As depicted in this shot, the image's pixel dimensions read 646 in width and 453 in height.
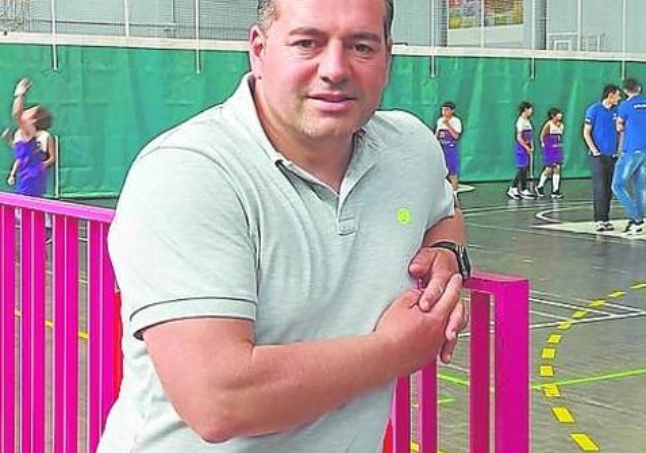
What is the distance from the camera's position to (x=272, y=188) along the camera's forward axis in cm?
202

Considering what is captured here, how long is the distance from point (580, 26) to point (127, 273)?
89.2 feet

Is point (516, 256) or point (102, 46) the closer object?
point (516, 256)

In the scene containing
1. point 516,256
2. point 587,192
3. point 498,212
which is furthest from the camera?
point 587,192

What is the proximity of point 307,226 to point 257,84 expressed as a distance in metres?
0.27

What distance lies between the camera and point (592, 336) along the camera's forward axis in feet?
33.6

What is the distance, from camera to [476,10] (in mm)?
27209

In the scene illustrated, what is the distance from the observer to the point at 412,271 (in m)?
2.17

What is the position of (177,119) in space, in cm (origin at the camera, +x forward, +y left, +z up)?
(2445, 267, 196)

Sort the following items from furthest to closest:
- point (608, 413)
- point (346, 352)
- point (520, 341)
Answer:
1. point (608, 413)
2. point (520, 341)
3. point (346, 352)

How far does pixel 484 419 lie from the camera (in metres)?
2.65

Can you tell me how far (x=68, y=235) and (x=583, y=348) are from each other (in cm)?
632

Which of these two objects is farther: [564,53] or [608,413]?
[564,53]

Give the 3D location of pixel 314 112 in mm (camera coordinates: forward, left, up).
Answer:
(2051, 14, 176)

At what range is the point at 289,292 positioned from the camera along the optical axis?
2001 millimetres

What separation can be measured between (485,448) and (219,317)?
0.95 meters

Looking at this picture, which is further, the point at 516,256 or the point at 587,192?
the point at 587,192

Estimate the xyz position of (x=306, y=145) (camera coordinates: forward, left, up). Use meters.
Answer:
(2.09, 0.03, 0.13)

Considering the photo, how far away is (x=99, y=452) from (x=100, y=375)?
1574 mm

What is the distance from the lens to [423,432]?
2.87 m

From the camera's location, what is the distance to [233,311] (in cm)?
189

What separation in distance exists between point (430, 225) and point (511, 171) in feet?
85.0

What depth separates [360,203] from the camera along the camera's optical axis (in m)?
2.12
